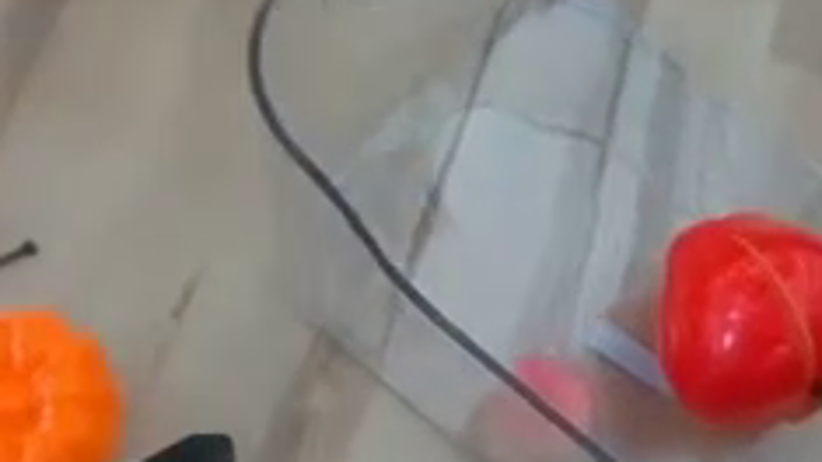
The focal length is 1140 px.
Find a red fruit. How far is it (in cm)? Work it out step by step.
Location: (767, 320)
Endpoints: (769, 218), (769, 421)
Size in pixels = 421 − 218 = 203 px
True size ≈ 5.4 cm
Depth = focal length × true size ÷ size in pixels = 1140 × 5.4 ÷ 203 = 30.3 cm
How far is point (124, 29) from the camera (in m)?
0.330
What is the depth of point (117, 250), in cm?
30.7
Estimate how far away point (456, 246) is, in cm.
33.0
